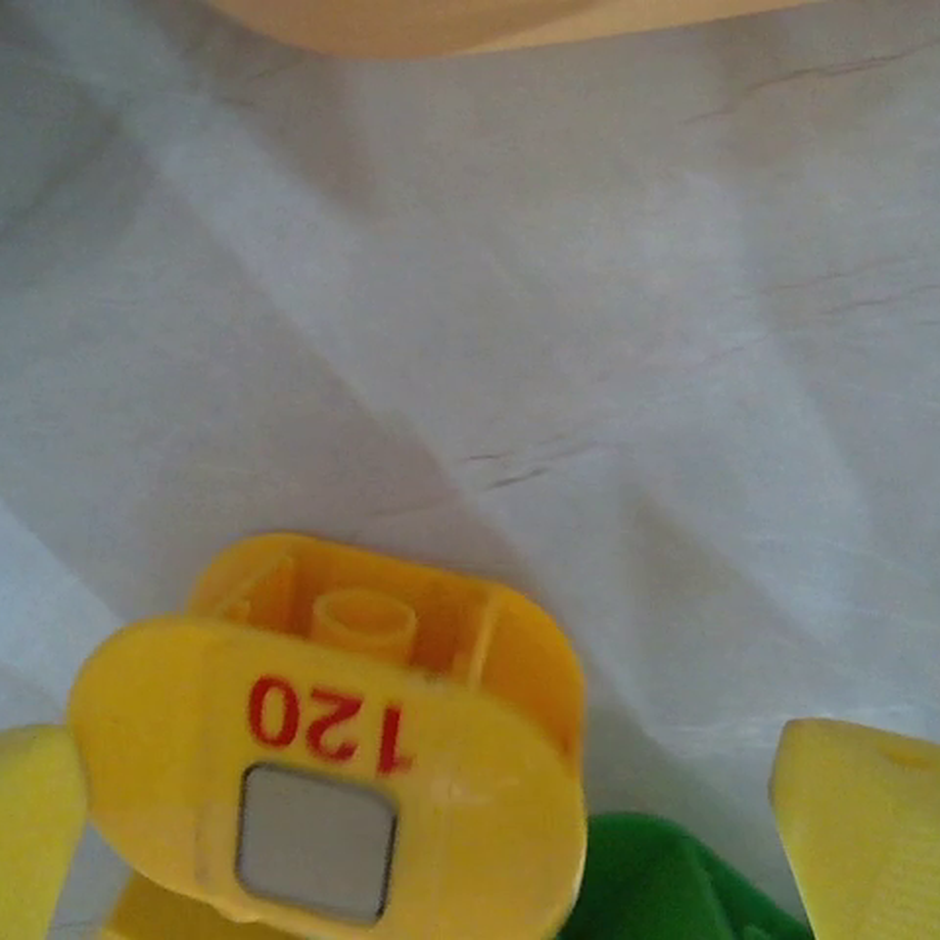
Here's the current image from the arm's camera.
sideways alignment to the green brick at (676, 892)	Right by 3.9 cm.
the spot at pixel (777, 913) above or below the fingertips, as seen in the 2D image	Below.
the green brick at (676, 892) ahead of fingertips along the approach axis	0.9 cm.
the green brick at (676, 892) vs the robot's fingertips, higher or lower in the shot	Lower.
